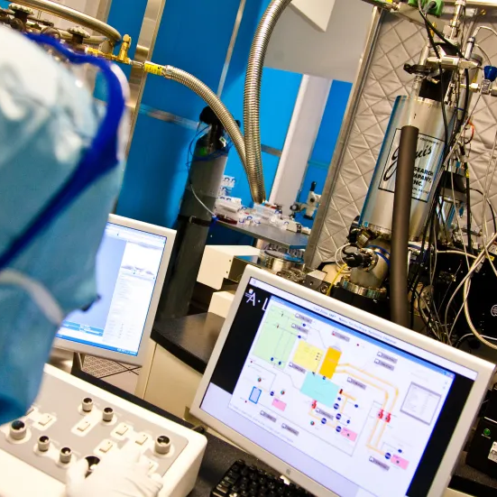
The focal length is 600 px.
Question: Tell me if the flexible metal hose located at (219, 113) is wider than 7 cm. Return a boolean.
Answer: false

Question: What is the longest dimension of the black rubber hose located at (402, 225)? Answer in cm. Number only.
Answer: 49

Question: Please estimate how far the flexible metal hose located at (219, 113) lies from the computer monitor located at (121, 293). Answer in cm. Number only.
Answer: 122

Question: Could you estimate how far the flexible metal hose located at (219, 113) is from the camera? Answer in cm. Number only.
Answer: 235

